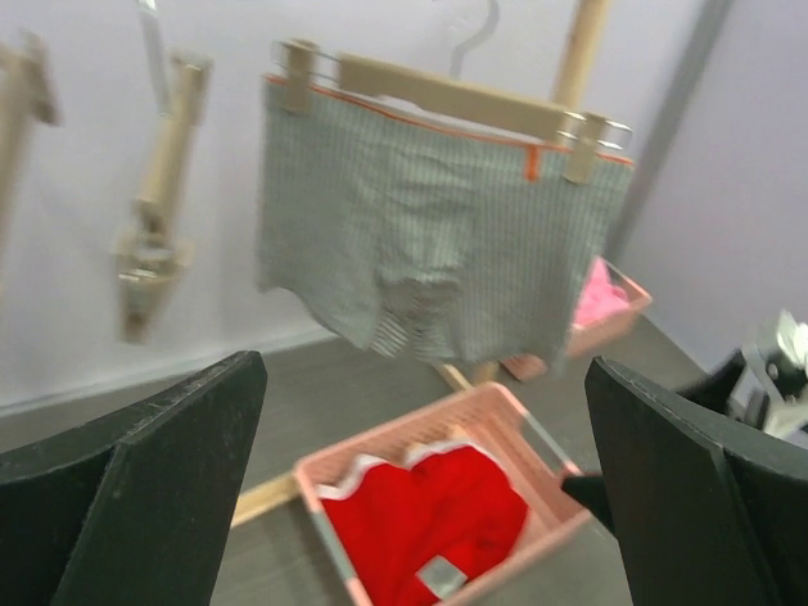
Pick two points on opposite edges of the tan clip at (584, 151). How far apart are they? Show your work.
Actual span ~ 5.5 cm
Opposite edges: (574, 183), (597, 116)
Span in pixels = sqrt((597 - 574)**2 + (183 - 116)**2) = 71 px
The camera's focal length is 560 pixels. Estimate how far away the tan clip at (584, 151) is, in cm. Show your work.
Distance from the camera = focal length * actual span / span in pixels = 560 * 5.5 / 71 = 43.4 cm
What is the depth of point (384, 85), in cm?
44.4
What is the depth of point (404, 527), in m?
0.58
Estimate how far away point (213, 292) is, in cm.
77.1
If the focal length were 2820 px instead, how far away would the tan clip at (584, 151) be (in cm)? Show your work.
Distance from the camera = focal length * actual span / span in pixels = 2820 * 5.5 / 71 = 218.5 cm
